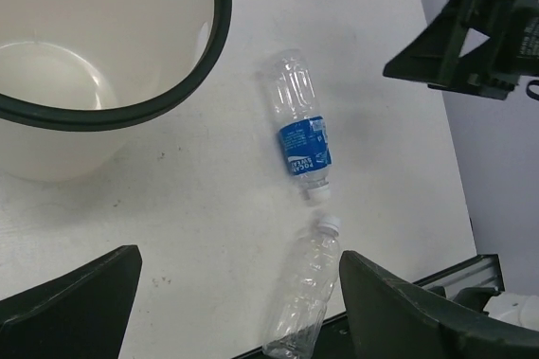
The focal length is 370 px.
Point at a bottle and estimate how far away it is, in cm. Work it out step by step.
Position in the image: (311, 275)
Opposite edges: (281, 280), (329, 297)
Size in pixels = √((329 - 281)² + (297 - 280)²) = 51 px
Physical size ≈ 7.0 cm
Distance = focal length × physical size / size in pixels = 370 × 7.0 / 51 = 50.8 cm
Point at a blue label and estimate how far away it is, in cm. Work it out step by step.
Position in the image: (304, 137)
Opposite edges: (300, 121), (313, 170)
Size in pixels = √((313 - 300)² + (170 - 121)²) = 51 px
Physical size ≈ 6.9 cm
Distance = focal length × physical size / size in pixels = 370 × 6.9 / 51 = 50.1 cm
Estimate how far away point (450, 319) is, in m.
0.079
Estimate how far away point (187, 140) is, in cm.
47.5
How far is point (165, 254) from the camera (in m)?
0.444
